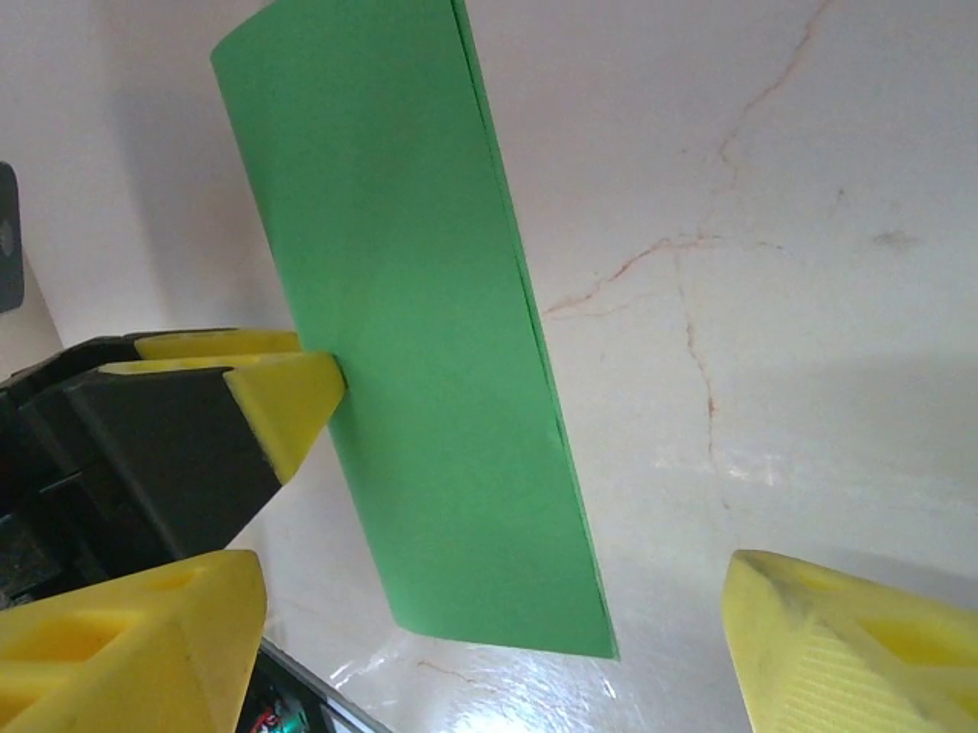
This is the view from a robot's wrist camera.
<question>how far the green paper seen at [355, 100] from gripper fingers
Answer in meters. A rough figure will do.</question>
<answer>roughly 0.14 meters</answer>
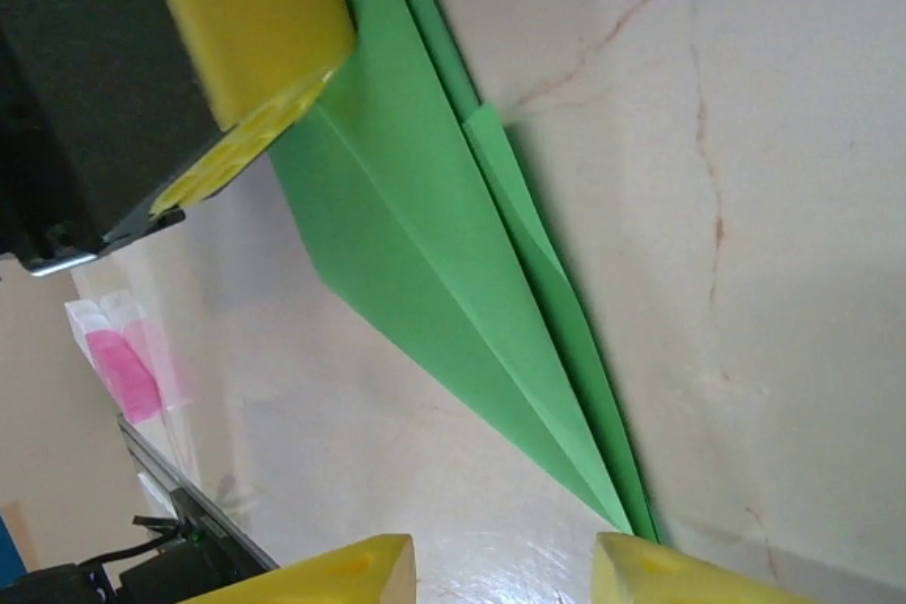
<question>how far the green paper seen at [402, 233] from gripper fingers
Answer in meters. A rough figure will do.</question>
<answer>roughly 0.09 meters</answer>
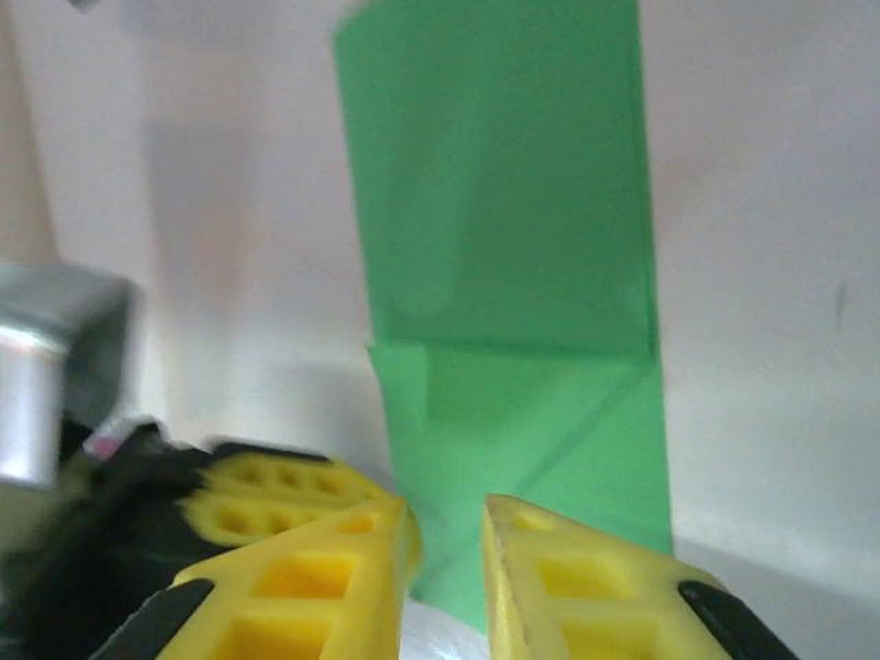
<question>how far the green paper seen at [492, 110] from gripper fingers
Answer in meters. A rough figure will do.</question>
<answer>roughly 0.10 meters</answer>
